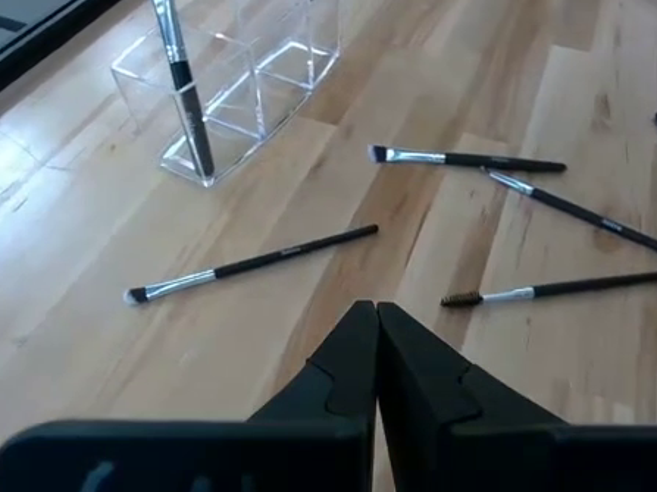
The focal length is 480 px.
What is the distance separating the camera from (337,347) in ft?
0.263

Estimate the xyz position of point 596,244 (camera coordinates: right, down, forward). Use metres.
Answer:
(0.166, -0.001, 0.289)

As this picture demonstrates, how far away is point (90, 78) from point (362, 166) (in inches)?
9.81

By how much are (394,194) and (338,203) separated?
38 millimetres

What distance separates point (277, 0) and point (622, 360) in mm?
426

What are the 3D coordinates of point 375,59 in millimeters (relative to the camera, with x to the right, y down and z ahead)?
(41, -160, 406)

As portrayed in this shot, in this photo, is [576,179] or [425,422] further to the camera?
[576,179]

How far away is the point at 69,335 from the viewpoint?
26.5 cm

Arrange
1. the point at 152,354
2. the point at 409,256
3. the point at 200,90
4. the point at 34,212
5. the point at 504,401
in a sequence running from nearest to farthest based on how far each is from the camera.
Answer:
the point at 504,401, the point at 152,354, the point at 409,256, the point at 34,212, the point at 200,90

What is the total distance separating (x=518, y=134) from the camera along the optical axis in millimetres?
348

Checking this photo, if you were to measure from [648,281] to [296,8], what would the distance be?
37.8 cm

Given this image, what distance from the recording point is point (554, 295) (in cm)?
27.0

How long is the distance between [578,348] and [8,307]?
1.051 ft

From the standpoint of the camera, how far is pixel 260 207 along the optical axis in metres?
0.315

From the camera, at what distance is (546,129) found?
350mm

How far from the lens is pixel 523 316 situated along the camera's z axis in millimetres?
263

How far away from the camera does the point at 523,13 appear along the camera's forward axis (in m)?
0.444

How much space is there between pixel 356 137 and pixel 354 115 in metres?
0.025

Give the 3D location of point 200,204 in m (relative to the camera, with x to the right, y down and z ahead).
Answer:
(-0.084, -0.027, 0.318)

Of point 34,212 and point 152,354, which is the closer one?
point 152,354

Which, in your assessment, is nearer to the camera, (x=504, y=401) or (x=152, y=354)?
(x=504, y=401)

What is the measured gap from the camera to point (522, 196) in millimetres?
313

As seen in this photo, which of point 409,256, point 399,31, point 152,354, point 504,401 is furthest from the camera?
point 399,31
